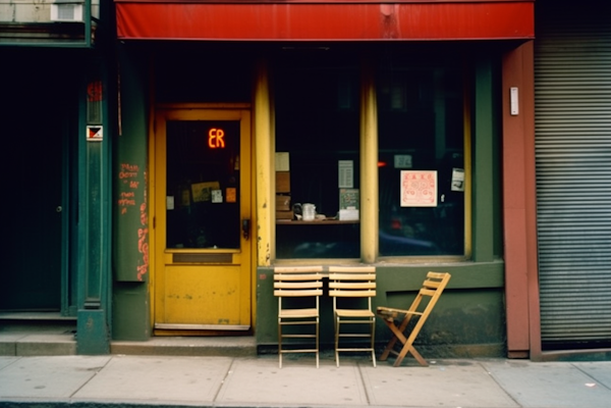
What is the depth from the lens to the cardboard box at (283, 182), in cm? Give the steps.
Edges: (282, 171), (282, 193)
Real size parallel to the image plane ≈ 25.3 cm
Apparent size = 193 - 171 = 22 px
Focal length ≈ 720 px
Distance from the camera = focal length * real size / apparent size = 720 * 25.3 / 22 = 828.0 cm
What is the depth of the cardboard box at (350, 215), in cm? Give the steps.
Edges: (338, 215), (359, 214)
Real size parallel to the image plane ≈ 23.3 cm
Apparent size = sqrt((359 - 338)^2 + (215 - 214)^2) = 21 px
Distance from the camera = focal length * real size / apparent size = 720 * 23.3 / 21 = 798.9 cm
